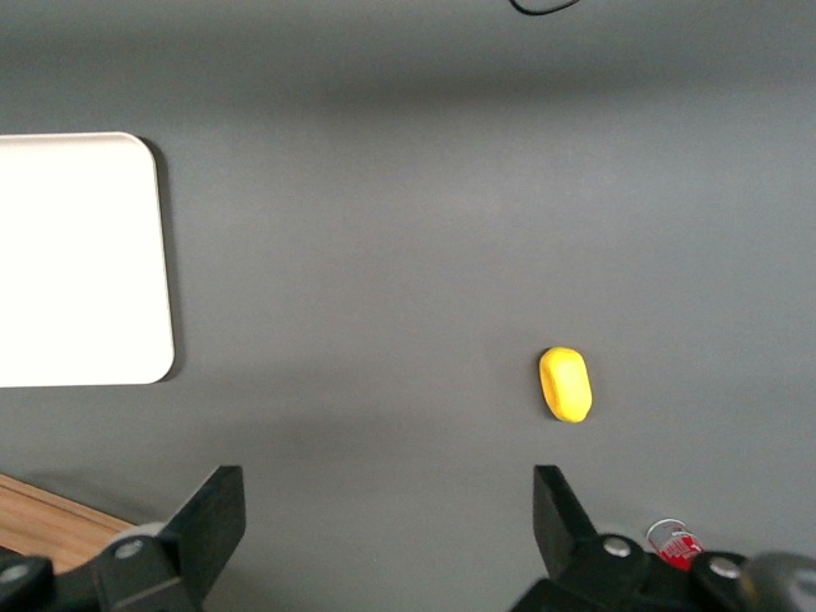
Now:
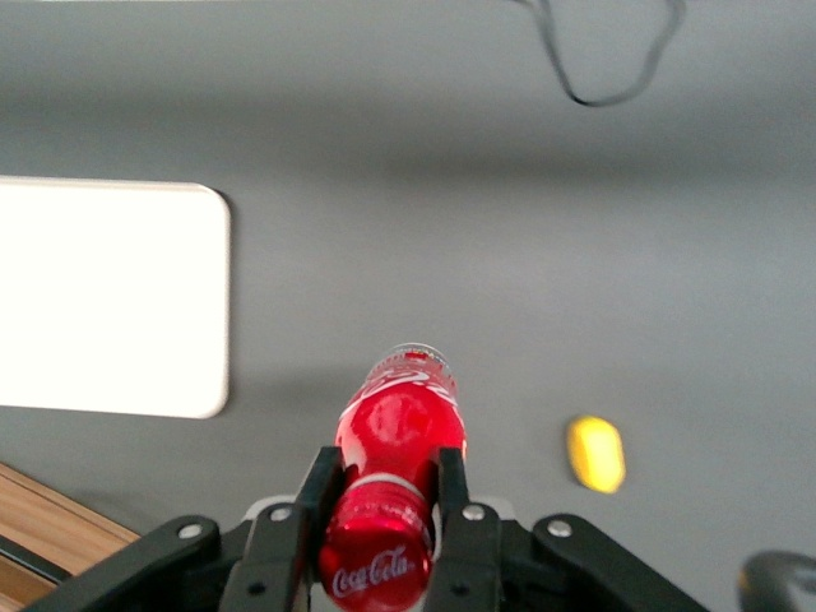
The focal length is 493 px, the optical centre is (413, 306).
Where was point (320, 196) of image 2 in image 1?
[254, 136]
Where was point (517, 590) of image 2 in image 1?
on the gripper
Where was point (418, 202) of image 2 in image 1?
[360, 134]
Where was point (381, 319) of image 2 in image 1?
[332, 263]
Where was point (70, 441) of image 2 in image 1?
[13, 421]
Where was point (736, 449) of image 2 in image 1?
[703, 367]
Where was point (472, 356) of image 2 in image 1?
[430, 294]
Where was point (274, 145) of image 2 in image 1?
[199, 83]
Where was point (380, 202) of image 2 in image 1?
[319, 137]
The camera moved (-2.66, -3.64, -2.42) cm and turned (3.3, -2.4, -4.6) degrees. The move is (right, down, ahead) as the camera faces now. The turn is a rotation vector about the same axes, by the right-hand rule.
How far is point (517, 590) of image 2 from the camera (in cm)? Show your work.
Same point in image 1: it moves with the camera, so can't triangulate
Depth by eye ≈ 9.7 cm
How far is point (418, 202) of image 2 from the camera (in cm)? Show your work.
Same point in image 1: (360, 134)
Lens distortion: small
Corrected for the turn = (360, 134) rotated by (-3.3, 2.4, 4.6) degrees = (394, 163)
Disparity in y = 163 − 202 = -39 px
Pixels from centre = 163 − 306 = -143 px
Depth = (focal length × move down − pixels from centre × move ahead) / disparity = (493 × (-3.64) − (-143) × (-2.42)) / (-39) = (-1794.52 − 346.06) / (-39) = -2140.58 / (-39) = 54.9 cm
